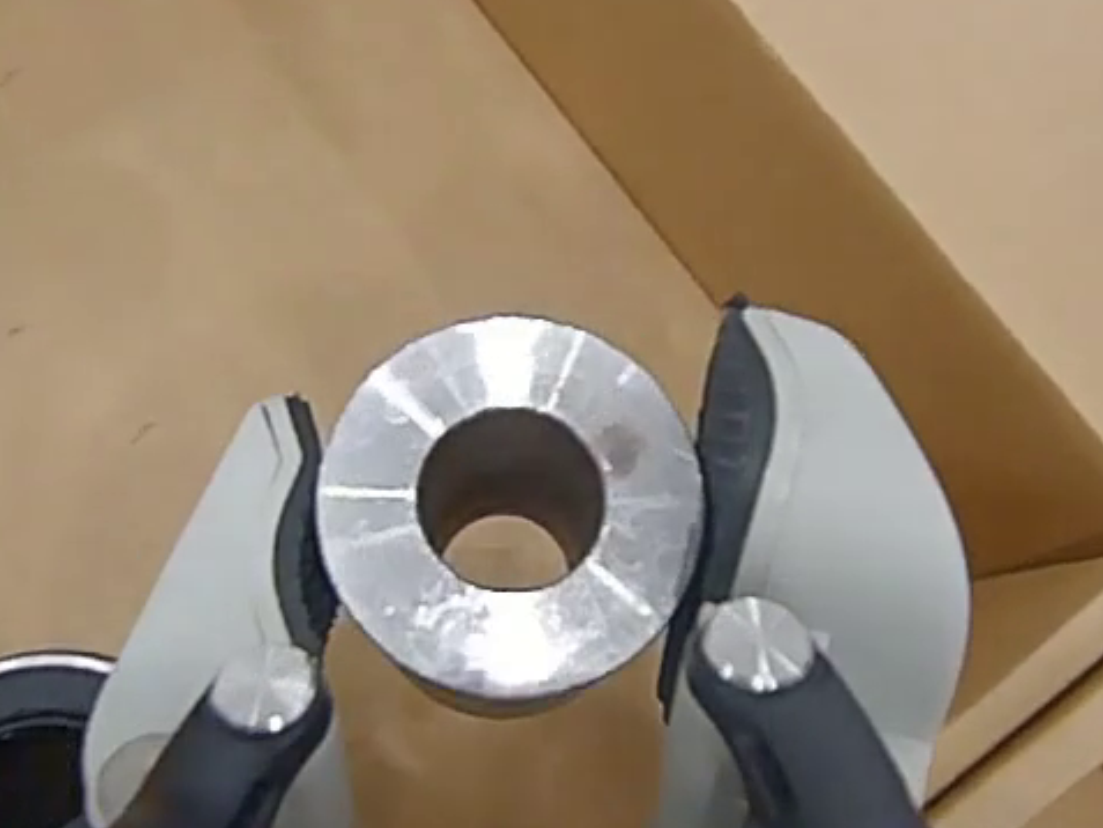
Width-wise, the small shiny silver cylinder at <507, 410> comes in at 3.9 centimeters.
